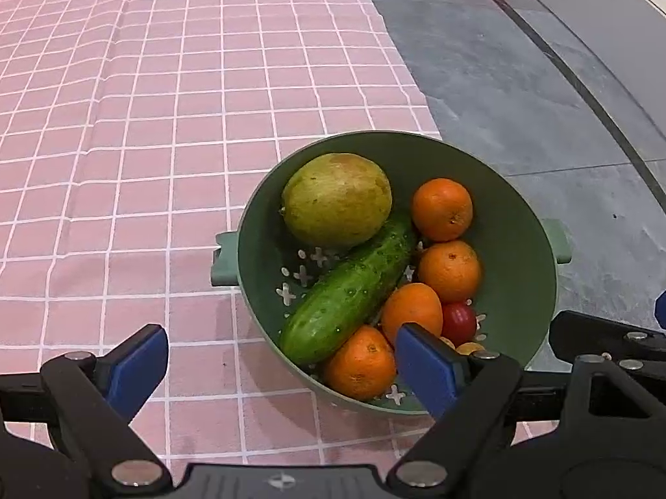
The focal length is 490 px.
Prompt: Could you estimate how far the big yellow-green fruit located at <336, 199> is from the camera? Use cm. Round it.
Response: 30

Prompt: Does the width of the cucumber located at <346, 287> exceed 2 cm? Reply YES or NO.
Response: YES

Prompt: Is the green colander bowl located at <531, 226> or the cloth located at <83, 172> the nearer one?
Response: green colander bowl

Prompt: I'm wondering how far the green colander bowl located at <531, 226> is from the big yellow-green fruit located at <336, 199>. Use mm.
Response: 137

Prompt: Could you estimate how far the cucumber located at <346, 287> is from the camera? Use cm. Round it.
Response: 29

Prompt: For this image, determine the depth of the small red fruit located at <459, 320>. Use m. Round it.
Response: 0.32

